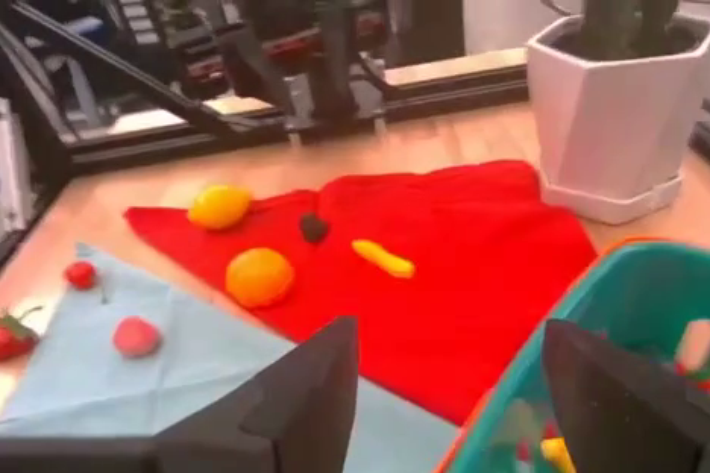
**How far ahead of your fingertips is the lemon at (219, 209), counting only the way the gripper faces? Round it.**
14 in

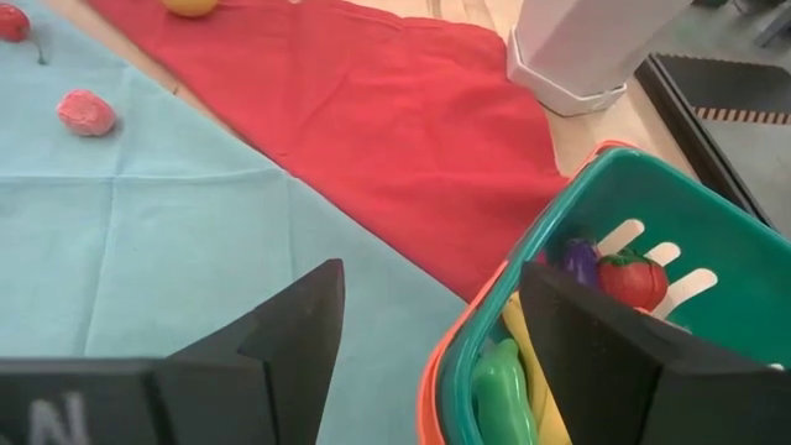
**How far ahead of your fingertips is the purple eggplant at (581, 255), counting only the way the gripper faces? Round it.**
6 in

